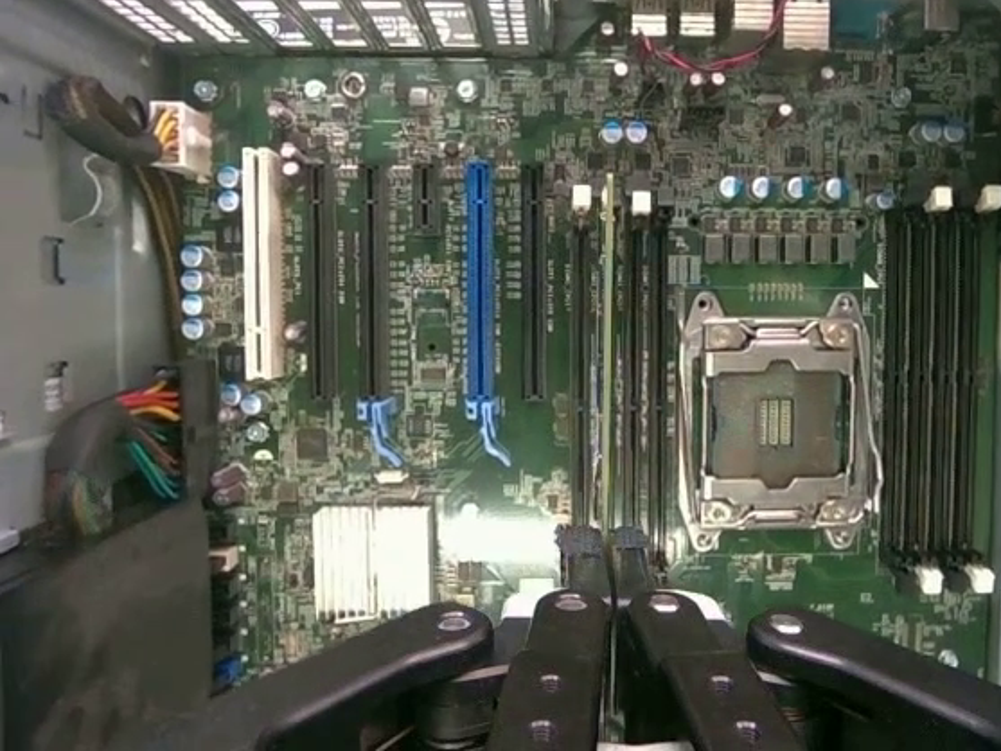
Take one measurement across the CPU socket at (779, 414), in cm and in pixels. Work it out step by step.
Actual span ≈ 8.2 cm
Edge pixels: (779, 318), (779, 527)
Span in the image = 527 - 318 = 209 px
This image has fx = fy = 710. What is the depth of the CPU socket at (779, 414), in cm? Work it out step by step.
Depth = focal length · actual span / span in the image = 710 · 8.2 / 209 = 27.9 cm
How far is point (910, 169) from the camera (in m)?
0.280
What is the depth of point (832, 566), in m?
0.285
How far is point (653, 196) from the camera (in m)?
0.263
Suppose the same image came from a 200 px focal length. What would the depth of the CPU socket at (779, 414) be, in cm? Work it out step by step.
Depth = focal length · actual span / span in the image = 200 · 8.2 / 209 = 7.8 cm
